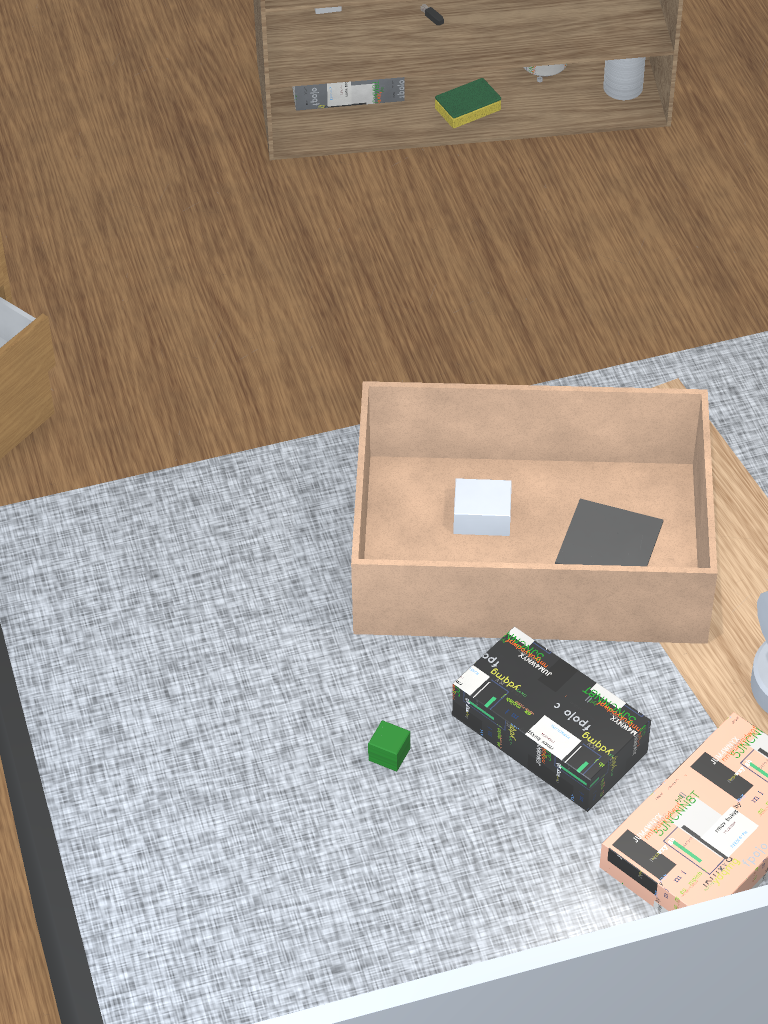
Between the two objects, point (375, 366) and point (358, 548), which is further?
point (375, 366)

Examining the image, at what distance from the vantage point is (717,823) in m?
2.568

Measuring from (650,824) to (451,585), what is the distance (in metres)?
0.335

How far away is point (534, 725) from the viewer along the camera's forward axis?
8.636 ft

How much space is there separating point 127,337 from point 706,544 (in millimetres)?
1757

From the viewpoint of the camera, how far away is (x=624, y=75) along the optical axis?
4596 millimetres

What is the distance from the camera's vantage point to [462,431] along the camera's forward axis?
114.34 inches

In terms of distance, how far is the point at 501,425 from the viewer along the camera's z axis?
9.494 feet

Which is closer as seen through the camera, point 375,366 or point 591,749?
point 591,749

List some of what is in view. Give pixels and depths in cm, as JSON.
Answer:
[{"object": "box", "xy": [551, 718], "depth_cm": 263.8}, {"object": "tile", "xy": [608, 536], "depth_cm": 285.8}]

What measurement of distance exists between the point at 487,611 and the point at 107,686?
41.1cm

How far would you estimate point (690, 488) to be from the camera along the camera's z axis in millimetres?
2907

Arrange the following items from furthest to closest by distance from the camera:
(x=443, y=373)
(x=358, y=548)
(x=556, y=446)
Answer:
(x=443, y=373)
(x=556, y=446)
(x=358, y=548)

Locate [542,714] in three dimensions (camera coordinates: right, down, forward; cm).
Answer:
(16.2, 20.7, 264.1)

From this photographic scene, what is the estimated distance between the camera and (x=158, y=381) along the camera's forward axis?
4.216 metres

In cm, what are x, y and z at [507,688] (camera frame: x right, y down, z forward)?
(12.7, 18.2, 266.2)

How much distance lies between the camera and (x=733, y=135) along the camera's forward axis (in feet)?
15.051

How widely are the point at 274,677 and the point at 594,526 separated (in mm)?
403
